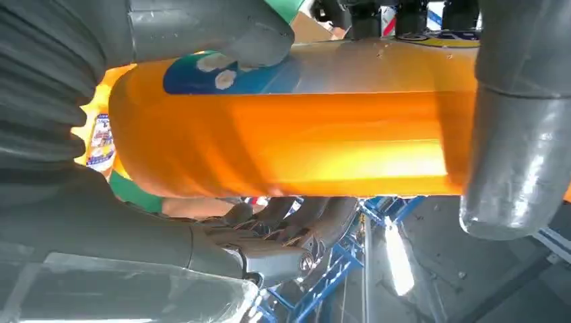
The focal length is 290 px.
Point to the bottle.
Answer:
(303, 134)

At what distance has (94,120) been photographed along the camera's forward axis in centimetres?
33.6
